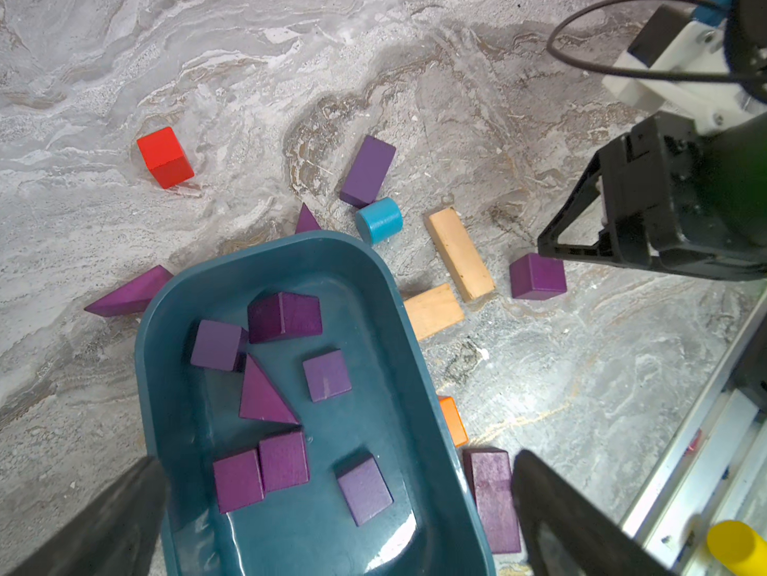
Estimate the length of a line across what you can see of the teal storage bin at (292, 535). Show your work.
True span ≈ 16.5 cm
Edge pixels: (147, 444), (436, 398)
Span in pixels = √((436 − 147)² + (444 − 398)²) = 293 px
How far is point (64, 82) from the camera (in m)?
0.32
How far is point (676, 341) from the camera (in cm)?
29.3
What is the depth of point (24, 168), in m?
0.30
